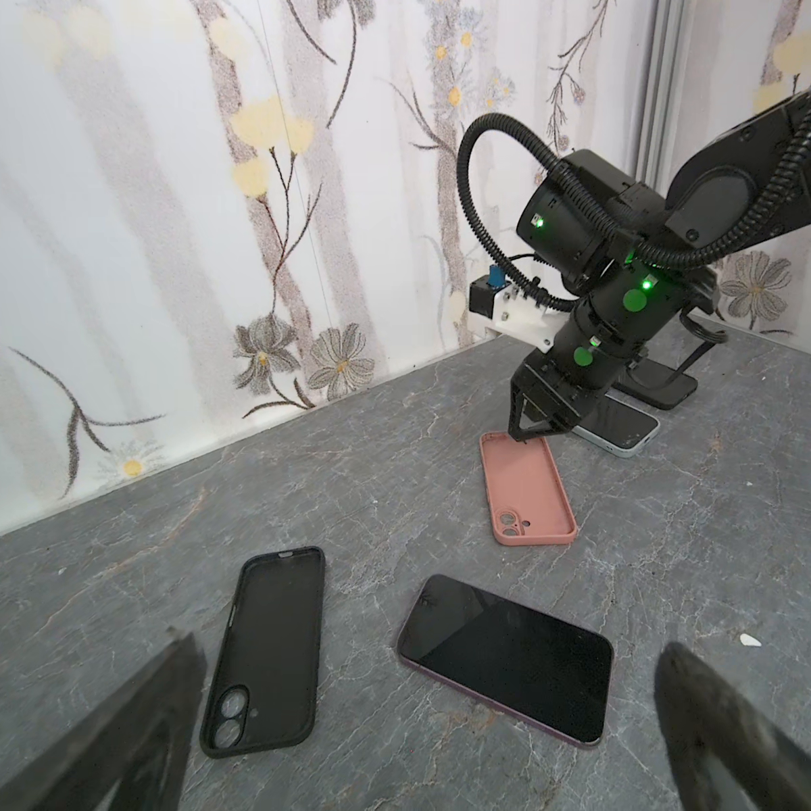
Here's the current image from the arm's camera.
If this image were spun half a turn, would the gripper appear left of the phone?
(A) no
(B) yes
A
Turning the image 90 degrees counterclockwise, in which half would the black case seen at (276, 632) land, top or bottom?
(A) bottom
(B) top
A
